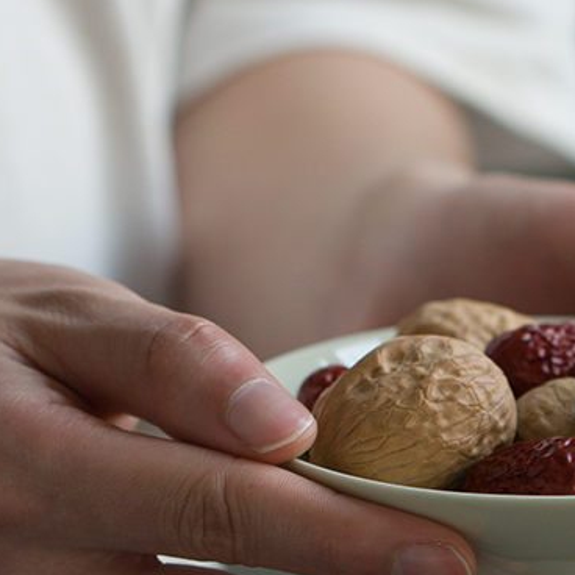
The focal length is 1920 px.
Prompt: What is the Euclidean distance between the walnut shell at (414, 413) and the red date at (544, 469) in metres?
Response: around 0.028 metres

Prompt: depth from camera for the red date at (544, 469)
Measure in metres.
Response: around 0.372 metres

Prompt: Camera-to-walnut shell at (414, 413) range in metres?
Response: around 0.375 metres

